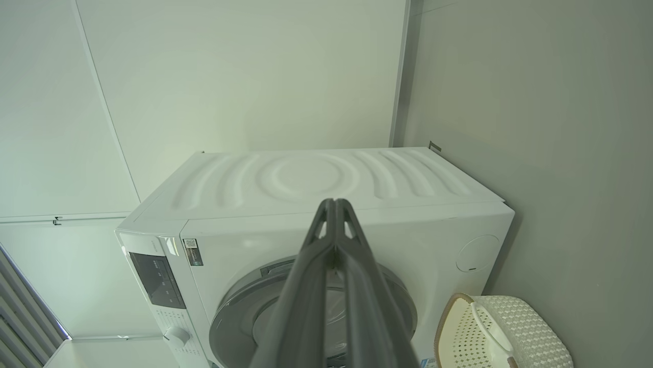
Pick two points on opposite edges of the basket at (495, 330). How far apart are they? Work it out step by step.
Real span ≈ 26.4 cm
Endpoints: (437, 330), (552, 330)
Apparent span = 552 - 437 = 115 px
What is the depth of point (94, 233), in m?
1.079
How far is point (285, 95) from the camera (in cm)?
100.0
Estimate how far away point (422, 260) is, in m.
0.583
